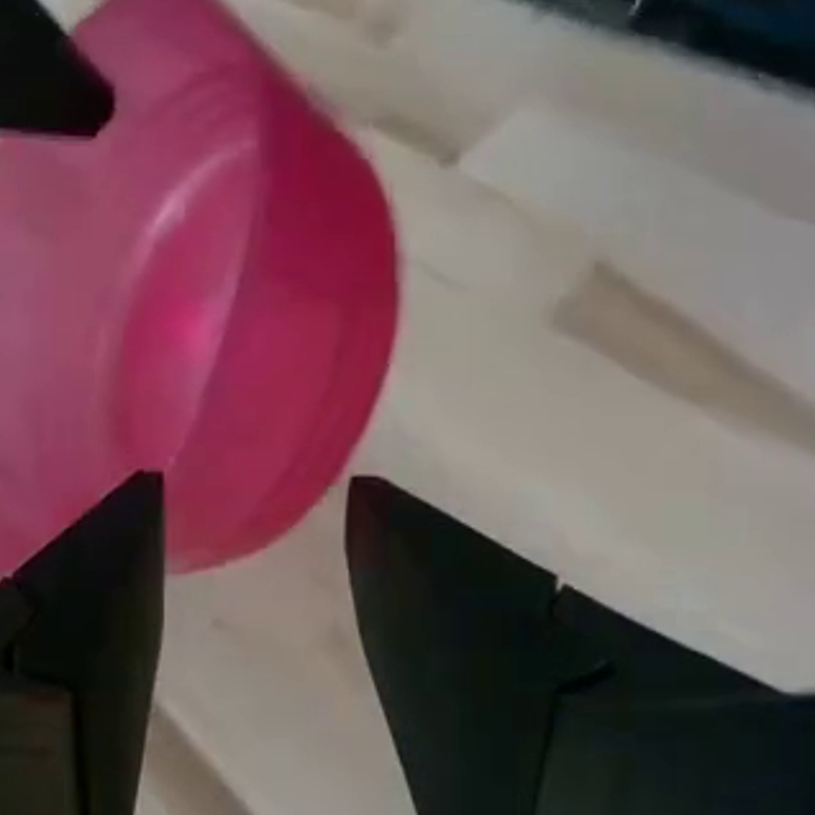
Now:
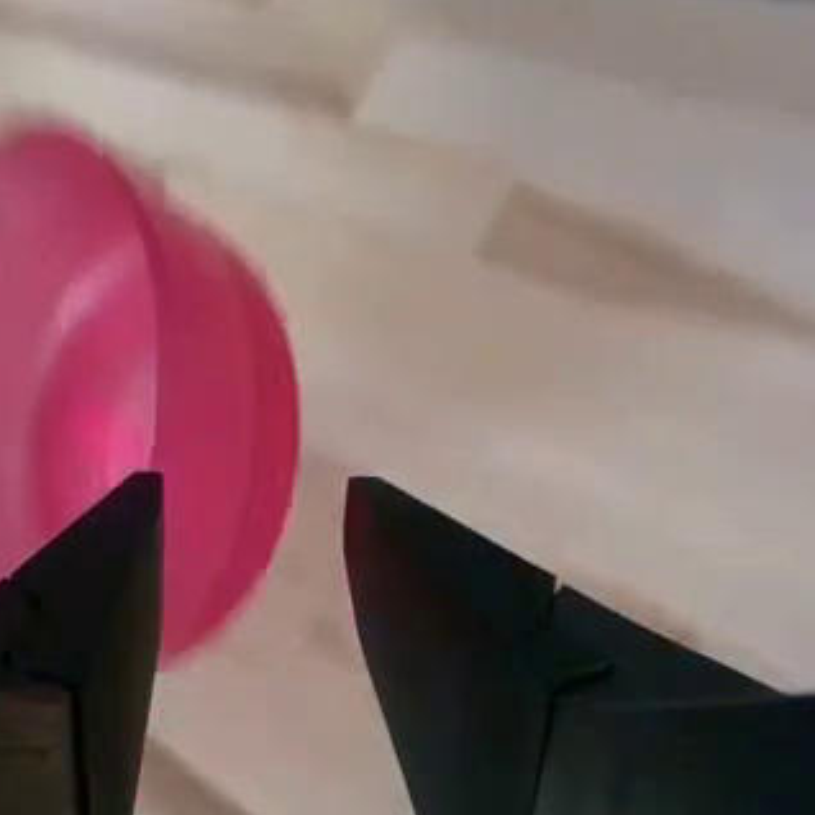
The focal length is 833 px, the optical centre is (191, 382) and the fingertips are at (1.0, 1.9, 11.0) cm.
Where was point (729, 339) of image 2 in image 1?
[766, 444]
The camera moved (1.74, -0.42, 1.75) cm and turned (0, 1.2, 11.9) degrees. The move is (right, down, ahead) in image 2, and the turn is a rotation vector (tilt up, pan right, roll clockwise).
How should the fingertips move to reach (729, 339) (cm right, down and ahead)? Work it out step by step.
In image 1: (766, 444)
Lens distortion: small, but the shift is too small to rely on once the turn is undone
Depth ~ 25.2 cm
Right of the camera ~ 16.5 cm
Down from the camera ~ -1.3 cm
Offset = (right, down, depth) - fingertips = (16.5, -1.3, 25.2) - (1.0, 1.9, 11.0) = (15.5, -3.2, 14.2) cm
Between the fingers? no
